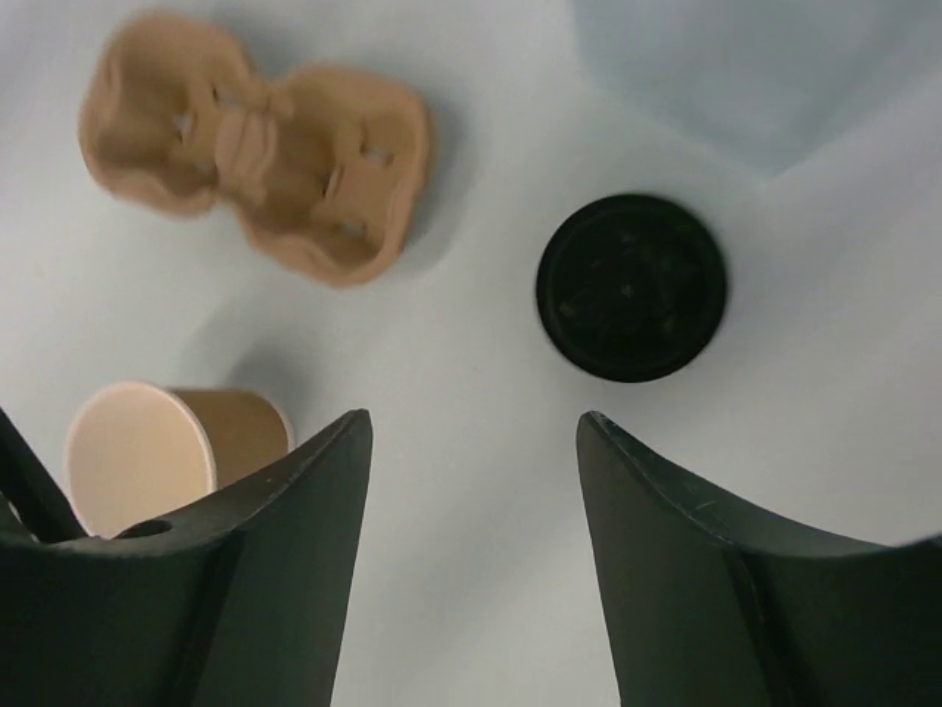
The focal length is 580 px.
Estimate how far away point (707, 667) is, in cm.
6.9
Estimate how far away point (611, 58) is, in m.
0.298
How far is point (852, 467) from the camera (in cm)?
27.7
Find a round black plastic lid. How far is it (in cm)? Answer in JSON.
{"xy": [630, 287], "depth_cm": 28.6}
